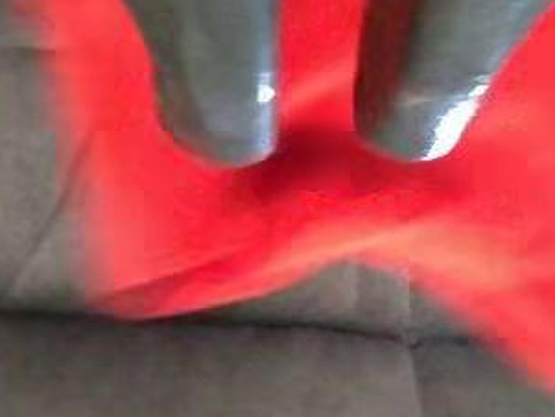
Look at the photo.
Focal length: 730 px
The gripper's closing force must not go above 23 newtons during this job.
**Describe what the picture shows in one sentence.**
Two shiny grey gripper fingers reach down over a piece of red fabric lying on a grey-brown upholstered surface with seams.

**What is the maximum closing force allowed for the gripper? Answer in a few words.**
23 newtons

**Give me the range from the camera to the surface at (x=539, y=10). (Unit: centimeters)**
Around 6.3 cm.

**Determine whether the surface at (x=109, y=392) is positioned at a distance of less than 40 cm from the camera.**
No.

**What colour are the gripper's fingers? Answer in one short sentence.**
The gripper's fingers are grey.

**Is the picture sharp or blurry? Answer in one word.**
Blurry

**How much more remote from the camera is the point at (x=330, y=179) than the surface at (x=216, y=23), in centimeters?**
Around 5.0 cm.

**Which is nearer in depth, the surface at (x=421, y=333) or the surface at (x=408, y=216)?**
The surface at (x=408, y=216).

